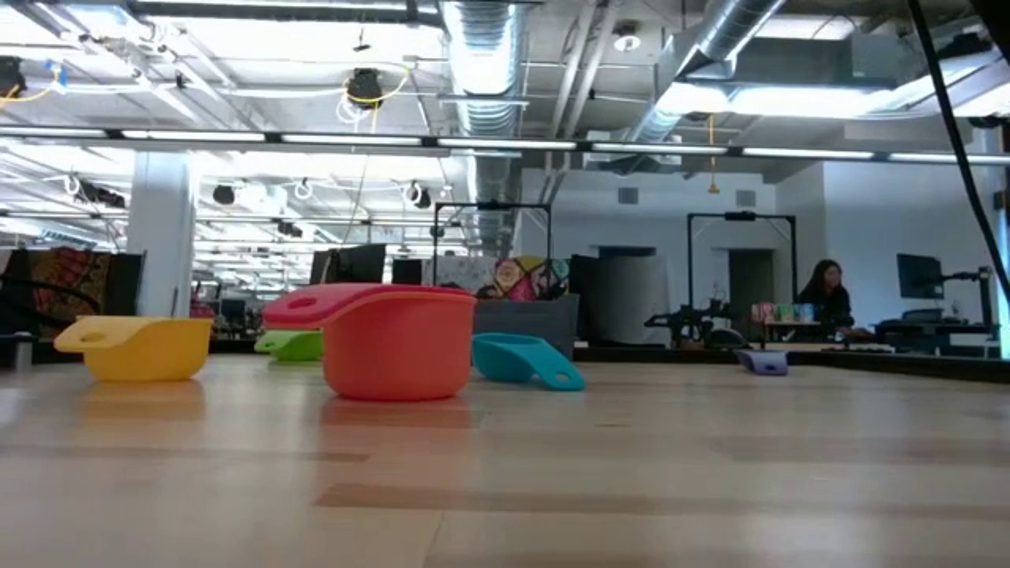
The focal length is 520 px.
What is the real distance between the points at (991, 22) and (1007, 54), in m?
0.03
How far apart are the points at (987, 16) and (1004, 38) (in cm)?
1.9
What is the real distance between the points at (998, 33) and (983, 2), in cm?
2.4
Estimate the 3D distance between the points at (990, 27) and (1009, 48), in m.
0.02
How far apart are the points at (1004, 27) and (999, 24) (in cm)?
0.3
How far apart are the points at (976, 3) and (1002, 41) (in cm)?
3.1
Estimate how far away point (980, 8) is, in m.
0.33
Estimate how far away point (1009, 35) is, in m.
0.33
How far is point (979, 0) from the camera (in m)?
0.33
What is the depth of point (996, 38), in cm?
33.3
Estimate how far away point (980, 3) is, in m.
0.33
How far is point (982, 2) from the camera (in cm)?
32.5
